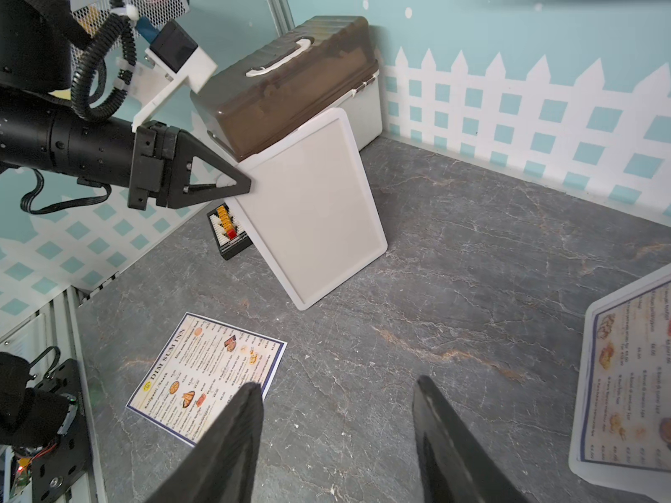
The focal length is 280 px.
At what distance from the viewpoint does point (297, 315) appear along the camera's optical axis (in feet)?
1.416

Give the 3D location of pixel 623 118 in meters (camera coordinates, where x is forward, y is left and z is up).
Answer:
(0.364, -0.375, 0.161)

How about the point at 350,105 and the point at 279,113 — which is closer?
the point at 279,113

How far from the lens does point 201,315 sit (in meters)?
0.480

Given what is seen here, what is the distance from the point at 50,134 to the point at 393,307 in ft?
1.278

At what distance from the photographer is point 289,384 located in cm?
37.5

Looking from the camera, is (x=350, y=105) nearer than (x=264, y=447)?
No

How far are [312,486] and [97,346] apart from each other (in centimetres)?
44.7

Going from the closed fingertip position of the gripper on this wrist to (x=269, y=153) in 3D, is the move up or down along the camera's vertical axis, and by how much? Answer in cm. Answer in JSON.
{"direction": "up", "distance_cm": 15.0}

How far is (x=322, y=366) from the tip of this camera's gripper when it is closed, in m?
0.296

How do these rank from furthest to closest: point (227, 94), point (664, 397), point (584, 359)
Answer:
point (227, 94)
point (584, 359)
point (664, 397)

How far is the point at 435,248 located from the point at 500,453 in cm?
24.4

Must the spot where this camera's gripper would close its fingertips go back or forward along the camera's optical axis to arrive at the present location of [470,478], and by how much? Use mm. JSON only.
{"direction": "back", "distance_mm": 36}

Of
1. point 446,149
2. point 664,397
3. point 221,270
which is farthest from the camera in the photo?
point 446,149

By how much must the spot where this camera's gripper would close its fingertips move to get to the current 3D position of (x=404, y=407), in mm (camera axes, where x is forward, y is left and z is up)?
(229, -78, -117)

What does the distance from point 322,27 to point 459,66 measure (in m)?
0.256

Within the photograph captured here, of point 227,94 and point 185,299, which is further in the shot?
point 185,299

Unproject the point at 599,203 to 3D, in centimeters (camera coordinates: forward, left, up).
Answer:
(42.3, -39.7, 6.7)

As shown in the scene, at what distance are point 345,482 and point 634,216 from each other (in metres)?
0.487

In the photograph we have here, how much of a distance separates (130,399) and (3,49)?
414 millimetres

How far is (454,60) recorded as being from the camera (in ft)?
1.541

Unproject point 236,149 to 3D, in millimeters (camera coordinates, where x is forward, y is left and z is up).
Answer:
(456, 162, 156)

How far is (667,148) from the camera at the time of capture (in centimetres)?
35.3

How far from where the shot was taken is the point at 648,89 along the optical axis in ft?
1.091

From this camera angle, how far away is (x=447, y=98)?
52.2cm

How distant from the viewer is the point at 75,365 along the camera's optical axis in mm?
481

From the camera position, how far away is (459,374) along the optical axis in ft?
1.085
